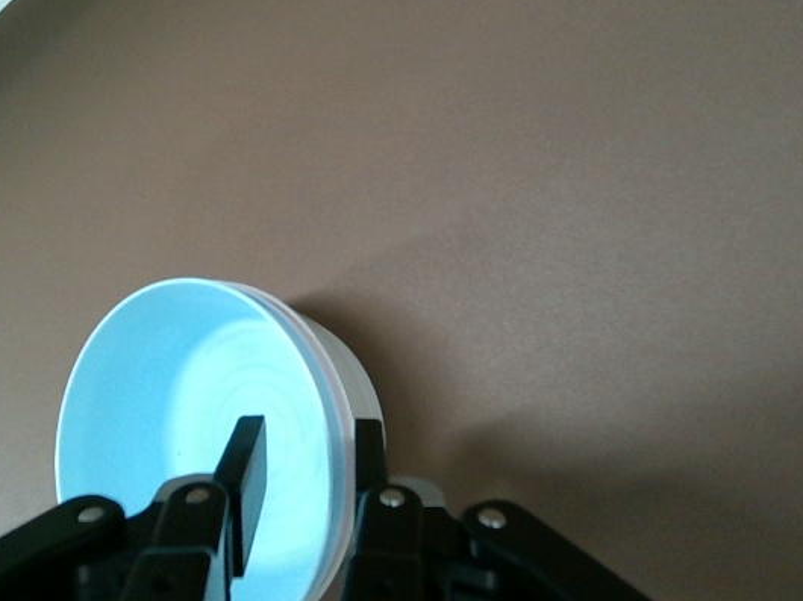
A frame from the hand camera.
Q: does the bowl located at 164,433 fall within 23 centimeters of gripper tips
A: yes
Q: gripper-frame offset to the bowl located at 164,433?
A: left: 6.5 centimeters, down: 2.9 centimeters and forward: 7.4 centimeters
